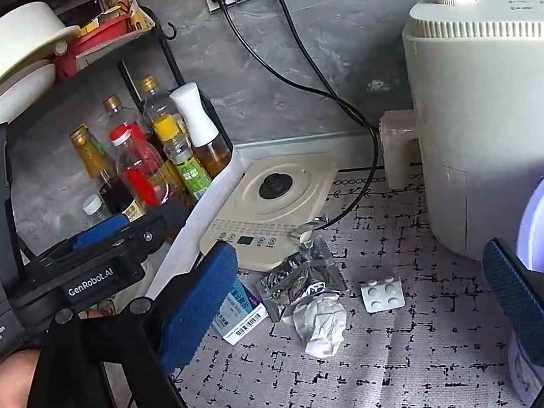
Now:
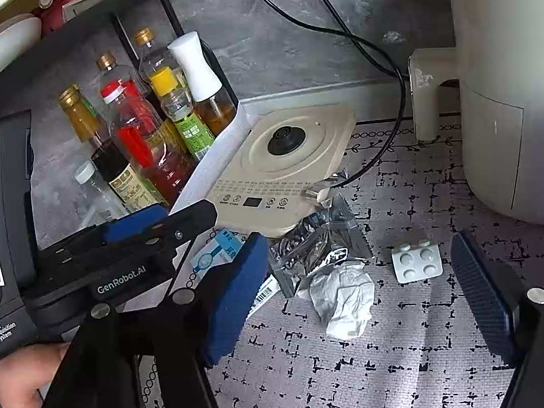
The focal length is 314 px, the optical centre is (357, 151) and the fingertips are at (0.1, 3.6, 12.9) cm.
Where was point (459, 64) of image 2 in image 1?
[418, 131]
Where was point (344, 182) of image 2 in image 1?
[325, 225]
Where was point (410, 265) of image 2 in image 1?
[376, 297]
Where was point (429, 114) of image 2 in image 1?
[398, 167]
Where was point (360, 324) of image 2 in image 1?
[334, 345]
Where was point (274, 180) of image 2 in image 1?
[264, 221]
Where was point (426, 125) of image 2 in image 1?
[396, 176]
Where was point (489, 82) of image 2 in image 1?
[440, 149]
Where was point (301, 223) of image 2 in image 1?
[286, 260]
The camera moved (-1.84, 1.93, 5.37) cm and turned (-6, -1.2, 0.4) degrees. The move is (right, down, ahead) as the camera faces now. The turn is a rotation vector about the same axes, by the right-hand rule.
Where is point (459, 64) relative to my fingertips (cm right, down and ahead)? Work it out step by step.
Match in image 1: (418, 131)
Lens distortion: too large to triangulate
Estimated depth ≈ 24.1 cm
Right of the camera ≈ 8.4 cm
Down from the camera ≈ -7.1 cm
From the fingertips = (right, down, depth) - fingertips = (8.4, -7.1, 24.1) - (0.1, 3.6, 12.9) = (8.3, -10.7, 11.2) cm
Would the fingertips close on that exact spot? no
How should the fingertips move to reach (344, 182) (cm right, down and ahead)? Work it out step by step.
Match in image 1: (325, 225)
Lens distortion: too large to triangulate
Estimated depth ≈ 36.6 cm
Right of the camera = (x - centre x) × depth / focal length = (344 - 357) × 36.6 / 314 = -1.5 cm
Down from the camera = (y - centre y) × depth / focal length = (182 - 151) × 36.6 / 314 = 3.6 cm
From the fingertips = (right, down, depth) - fingertips = (-1.5, 3.6, 36.6) - (0.1, 3.6, 12.9) = (-1.6, 0.0, 23.7) cm
Would the fingertips close on that exact spot? no
